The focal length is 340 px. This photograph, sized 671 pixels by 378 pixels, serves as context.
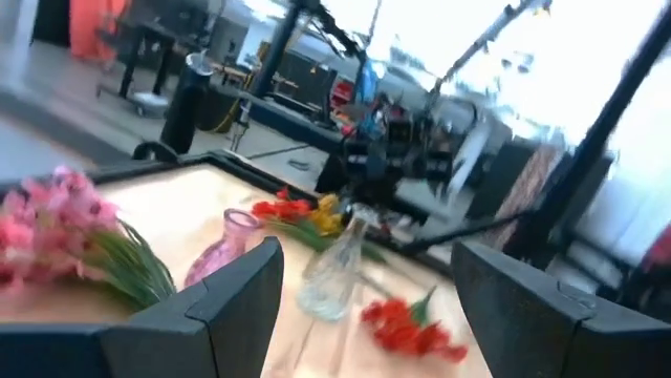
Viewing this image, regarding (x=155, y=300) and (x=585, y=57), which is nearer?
(x=155, y=300)

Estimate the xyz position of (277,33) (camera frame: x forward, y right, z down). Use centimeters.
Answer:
(109.0, -19.8, -51.2)

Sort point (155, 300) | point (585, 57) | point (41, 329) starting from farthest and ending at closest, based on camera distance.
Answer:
point (585, 57)
point (155, 300)
point (41, 329)

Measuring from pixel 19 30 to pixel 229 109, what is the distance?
2.820 metres

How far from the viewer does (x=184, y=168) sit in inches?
26.58

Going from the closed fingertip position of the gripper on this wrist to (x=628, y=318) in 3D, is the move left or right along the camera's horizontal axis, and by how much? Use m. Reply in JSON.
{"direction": "right", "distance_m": 0.041}

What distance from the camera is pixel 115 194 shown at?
1.571 ft

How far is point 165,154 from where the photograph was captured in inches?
24.94

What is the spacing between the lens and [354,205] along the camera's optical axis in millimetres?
753

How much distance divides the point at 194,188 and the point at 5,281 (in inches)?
14.01

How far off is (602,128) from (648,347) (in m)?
0.769

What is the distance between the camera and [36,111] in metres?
2.642

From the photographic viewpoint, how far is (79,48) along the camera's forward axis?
14.512 ft

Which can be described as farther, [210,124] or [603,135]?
[210,124]

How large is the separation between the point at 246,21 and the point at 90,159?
3.103 m

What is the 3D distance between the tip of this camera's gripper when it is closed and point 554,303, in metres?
0.055

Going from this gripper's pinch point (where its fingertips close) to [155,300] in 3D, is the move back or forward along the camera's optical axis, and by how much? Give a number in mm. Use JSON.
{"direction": "forward", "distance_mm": 182}

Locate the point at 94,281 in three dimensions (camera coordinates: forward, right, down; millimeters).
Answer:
(314, -228, 84)

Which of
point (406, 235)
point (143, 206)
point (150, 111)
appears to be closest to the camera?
point (143, 206)

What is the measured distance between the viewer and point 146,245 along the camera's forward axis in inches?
12.57

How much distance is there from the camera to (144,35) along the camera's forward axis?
3.776 meters

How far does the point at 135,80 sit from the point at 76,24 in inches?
48.65

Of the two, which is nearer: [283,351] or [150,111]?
[283,351]

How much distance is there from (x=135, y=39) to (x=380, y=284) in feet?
14.326

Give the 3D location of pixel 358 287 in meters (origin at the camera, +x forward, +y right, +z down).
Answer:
(0.535, 0.031, 0.149)

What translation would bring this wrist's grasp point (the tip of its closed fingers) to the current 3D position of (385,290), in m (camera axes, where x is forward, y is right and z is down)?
(0.455, 0.068, 0.144)

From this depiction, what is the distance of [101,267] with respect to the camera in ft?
0.961
